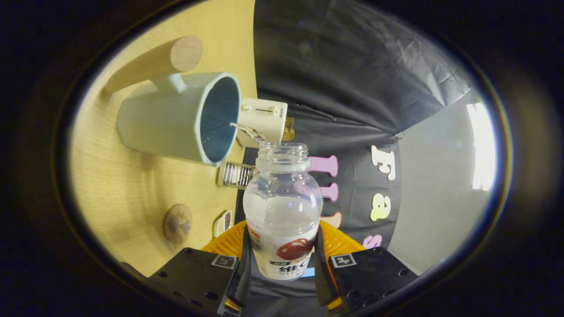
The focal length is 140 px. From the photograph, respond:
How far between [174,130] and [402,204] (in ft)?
5.247

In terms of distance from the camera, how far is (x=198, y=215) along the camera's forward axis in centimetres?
24.8

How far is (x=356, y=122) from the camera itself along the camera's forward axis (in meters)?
1.234

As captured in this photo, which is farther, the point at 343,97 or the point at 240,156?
the point at 343,97

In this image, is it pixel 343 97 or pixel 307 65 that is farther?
pixel 343 97

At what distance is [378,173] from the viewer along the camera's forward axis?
3.429 ft

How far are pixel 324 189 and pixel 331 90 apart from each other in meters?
0.841

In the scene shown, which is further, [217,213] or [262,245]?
[217,213]

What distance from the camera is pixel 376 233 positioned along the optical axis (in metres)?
0.866

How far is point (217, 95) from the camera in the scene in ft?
0.370

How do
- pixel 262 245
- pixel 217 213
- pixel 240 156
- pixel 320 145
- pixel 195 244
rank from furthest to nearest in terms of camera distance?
pixel 320 145
pixel 240 156
pixel 217 213
pixel 195 244
pixel 262 245

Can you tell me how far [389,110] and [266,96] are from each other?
43.85 inches

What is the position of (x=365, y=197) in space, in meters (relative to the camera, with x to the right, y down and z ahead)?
(0.598, 0.281, 0.940)

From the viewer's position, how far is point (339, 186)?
0.923m

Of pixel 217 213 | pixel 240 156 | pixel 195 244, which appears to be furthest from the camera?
pixel 240 156

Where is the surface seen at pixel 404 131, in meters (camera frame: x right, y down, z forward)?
(1.353, -0.430, 1.191)

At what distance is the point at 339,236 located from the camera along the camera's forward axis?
0.325ft

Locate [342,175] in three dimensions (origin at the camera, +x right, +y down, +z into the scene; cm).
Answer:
(39.8, 8.7, 96.1)

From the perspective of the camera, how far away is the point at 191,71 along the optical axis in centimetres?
15.6

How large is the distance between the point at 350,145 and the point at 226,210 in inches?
40.58

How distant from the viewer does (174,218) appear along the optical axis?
0.163 metres

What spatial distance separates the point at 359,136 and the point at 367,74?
64.8cm

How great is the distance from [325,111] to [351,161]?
0.560 meters
